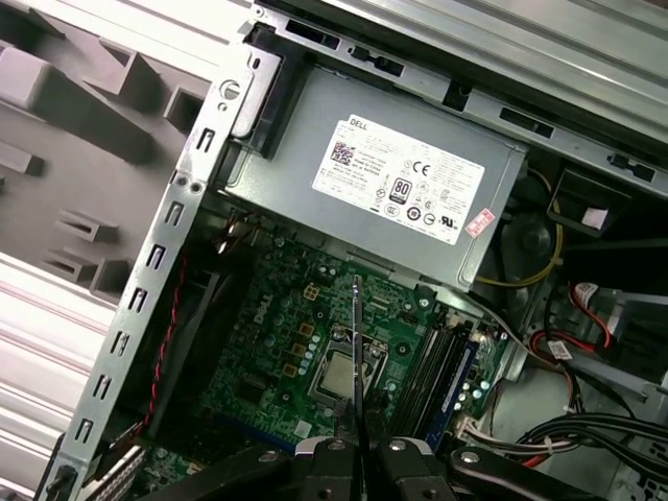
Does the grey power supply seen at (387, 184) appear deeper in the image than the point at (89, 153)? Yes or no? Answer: No
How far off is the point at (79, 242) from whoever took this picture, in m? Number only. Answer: 0.358
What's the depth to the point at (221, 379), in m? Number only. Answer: 0.348
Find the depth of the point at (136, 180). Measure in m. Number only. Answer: 0.360
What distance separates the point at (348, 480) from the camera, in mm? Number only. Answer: 95
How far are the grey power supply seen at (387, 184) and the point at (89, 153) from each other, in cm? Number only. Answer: 29.2
